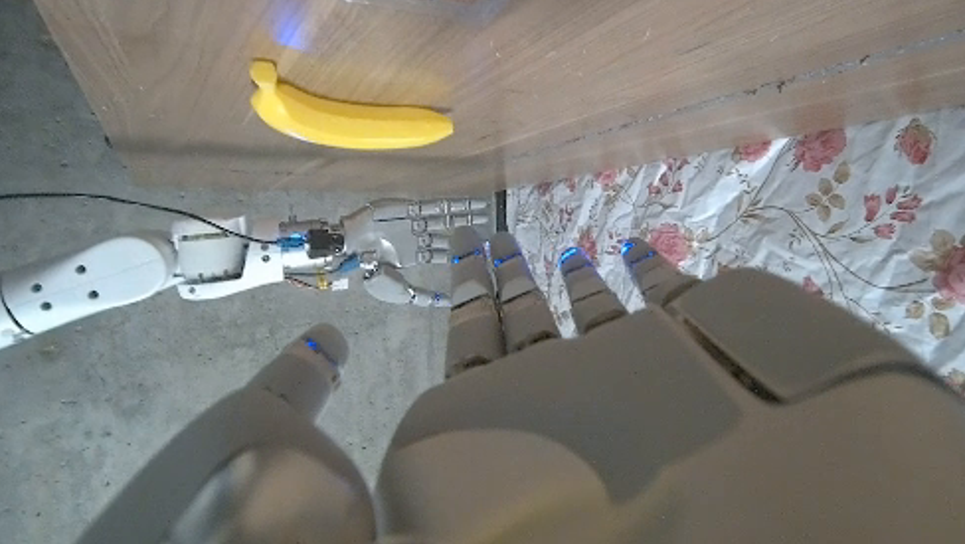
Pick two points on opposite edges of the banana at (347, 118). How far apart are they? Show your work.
Actual size ≈ 14.2 cm
Endpoints: (255, 91), (429, 143)
Size in the image = sqrt((429 - 255)^2 + (143 - 91)^2) = 182 px
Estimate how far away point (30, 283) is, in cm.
41.8
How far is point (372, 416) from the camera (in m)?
1.056
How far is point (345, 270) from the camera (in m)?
0.559
